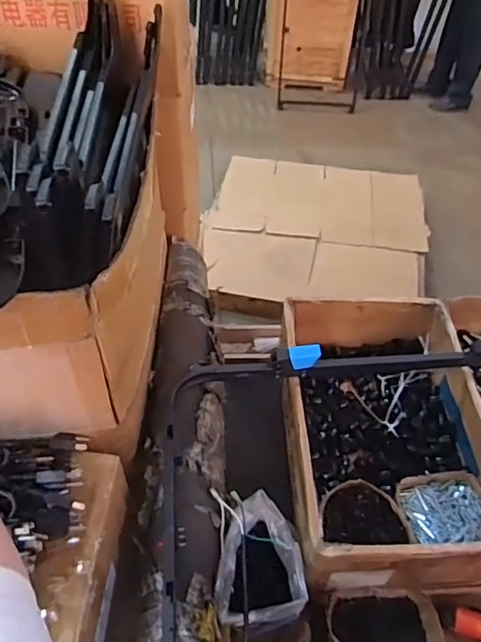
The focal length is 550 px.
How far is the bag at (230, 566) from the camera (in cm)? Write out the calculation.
Edge pixels: (261, 489), (261, 629)
Physical size ≈ 21.2 cm
Apparent size = 629 − 489 = 140 px
Depth = focal length × physical size ÷ apparent size = 550 × 21.2 ÷ 140 = 83.3 cm
